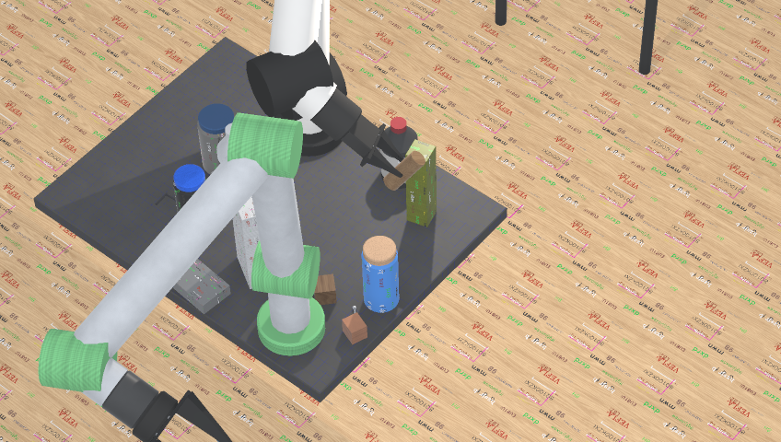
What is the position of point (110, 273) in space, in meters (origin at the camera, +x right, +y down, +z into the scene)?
(-0.628, 0.117, 4.793)

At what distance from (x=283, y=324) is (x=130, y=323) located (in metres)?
0.469

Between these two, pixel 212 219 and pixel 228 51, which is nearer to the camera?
pixel 212 219

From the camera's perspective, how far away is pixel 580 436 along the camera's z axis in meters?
4.494

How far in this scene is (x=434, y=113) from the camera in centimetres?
507.2

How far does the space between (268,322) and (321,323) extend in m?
0.094

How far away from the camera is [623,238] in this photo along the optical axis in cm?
482.5

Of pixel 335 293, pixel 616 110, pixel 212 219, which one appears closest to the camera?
pixel 212 219

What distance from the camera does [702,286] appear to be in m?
4.734

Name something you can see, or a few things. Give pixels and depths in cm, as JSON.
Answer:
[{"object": "block", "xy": [325, 290], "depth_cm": 379.6}, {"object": "jar", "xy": [380, 273], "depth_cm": 371.4}]

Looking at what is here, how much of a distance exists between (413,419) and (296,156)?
131.8 cm

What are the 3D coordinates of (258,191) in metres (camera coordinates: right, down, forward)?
(-0.209, -0.047, 3.392)

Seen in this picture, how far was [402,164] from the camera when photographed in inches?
143.56

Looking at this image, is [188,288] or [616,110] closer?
[188,288]

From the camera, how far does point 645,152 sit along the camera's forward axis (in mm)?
4983

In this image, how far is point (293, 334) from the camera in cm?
374.0

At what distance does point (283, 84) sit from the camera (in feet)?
11.655

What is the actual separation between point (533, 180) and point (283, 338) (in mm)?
1341
